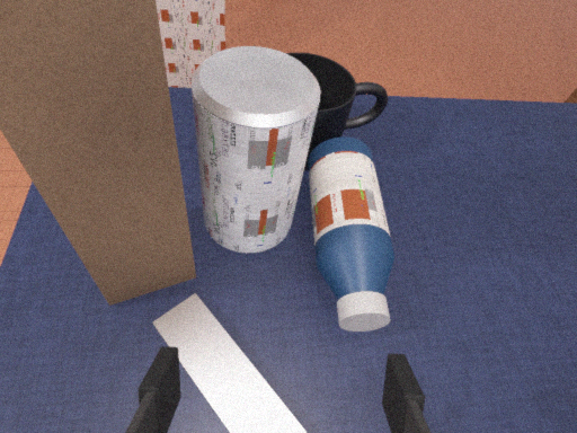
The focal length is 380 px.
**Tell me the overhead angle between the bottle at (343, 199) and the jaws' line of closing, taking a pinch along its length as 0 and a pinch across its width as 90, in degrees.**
~87 deg

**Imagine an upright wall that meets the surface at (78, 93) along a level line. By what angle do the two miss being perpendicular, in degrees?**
~90 deg

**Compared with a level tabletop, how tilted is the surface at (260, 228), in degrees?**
~90 deg

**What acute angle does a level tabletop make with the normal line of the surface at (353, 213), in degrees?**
~79 deg

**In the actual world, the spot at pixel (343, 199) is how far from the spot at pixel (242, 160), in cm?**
~8.2 centimetres

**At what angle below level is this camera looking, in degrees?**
~53 deg

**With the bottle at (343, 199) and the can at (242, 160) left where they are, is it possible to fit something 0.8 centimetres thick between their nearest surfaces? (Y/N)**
Y

